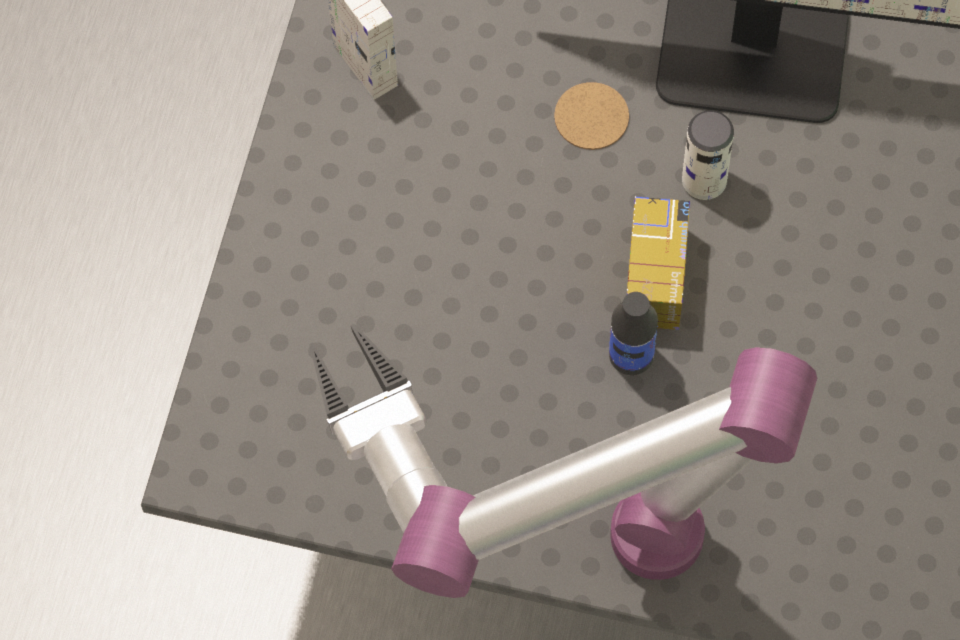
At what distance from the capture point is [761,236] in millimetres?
3470

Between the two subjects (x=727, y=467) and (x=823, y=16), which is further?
(x=823, y=16)

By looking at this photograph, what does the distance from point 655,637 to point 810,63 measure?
3.121 feet

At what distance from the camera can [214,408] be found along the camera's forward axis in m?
3.389

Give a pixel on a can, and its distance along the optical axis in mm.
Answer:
[707,155], 3379 mm

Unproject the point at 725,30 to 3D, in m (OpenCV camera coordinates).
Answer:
(0.297, -0.350, 3.570)

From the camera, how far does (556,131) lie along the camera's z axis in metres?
3.528

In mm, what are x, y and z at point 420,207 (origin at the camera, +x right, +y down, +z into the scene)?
(-70, -133, 3490)

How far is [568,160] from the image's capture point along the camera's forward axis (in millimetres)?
3513

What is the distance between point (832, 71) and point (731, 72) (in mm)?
121

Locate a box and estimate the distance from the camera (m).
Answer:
[659, 256], 3.377 m

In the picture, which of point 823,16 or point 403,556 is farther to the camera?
point 823,16

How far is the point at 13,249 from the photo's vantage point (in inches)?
171.87

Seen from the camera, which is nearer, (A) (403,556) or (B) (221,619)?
(A) (403,556)

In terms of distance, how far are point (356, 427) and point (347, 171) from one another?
0.580 meters

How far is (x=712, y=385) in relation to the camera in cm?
339.4

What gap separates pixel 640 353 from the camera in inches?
131.65

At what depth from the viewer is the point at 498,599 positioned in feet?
13.578

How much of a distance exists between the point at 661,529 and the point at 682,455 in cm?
31.0
